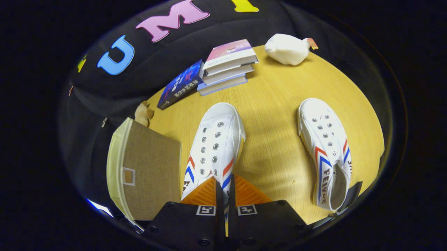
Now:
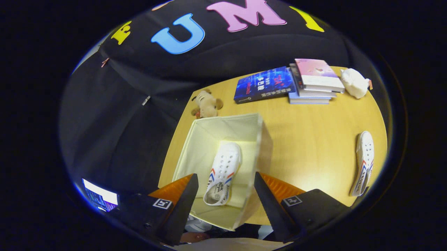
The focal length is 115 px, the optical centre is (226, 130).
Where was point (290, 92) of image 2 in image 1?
[199, 84]
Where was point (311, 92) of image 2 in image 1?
[217, 76]
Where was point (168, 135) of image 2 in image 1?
hidden
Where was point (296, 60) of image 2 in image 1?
[214, 48]
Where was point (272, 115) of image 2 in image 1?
[184, 113]
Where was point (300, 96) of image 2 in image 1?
[207, 84]
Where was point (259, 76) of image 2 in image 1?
[178, 77]
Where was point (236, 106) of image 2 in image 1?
[161, 112]
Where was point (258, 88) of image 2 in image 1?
[172, 89]
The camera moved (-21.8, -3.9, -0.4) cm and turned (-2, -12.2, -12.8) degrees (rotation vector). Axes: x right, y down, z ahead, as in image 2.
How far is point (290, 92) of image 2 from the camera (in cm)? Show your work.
In image 1: (199, 84)
Lens distortion: too large to triangulate
Depth by eye ≈ 37.0 cm
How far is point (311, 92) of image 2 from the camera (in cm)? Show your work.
In image 1: (217, 76)
Lens distortion: too large to triangulate
Depth by eye ≈ 30.3 cm
